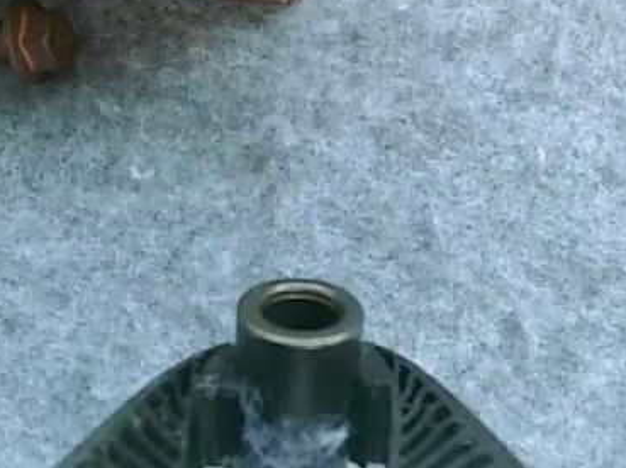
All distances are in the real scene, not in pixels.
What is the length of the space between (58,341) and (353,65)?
0.312 ft

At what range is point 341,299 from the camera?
0.377 feet

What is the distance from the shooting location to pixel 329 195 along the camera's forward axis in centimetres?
18.1

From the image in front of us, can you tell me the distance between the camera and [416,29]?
18.8 cm

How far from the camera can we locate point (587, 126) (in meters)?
0.18

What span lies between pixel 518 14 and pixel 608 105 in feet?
0.10

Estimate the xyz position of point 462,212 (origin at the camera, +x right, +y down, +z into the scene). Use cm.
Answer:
(3.5, -0.5, 17.5)

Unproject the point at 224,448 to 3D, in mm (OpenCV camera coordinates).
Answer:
(-13, 31, 115)

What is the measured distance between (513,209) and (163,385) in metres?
0.10

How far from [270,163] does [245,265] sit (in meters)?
0.03

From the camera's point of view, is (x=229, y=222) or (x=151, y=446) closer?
(x=151, y=446)

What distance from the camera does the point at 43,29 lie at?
0.19 m

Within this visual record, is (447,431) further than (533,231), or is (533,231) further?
(533,231)

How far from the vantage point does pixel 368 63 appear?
18.8cm

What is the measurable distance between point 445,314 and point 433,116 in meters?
0.05

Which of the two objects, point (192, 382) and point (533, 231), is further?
point (533, 231)

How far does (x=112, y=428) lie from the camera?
0.340ft

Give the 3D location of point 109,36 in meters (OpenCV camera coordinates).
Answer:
(-0.051, -0.050, 0.200)

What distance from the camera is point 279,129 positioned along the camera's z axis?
0.615 ft

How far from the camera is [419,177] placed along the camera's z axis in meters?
0.18

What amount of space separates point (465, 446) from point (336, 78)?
11.2cm
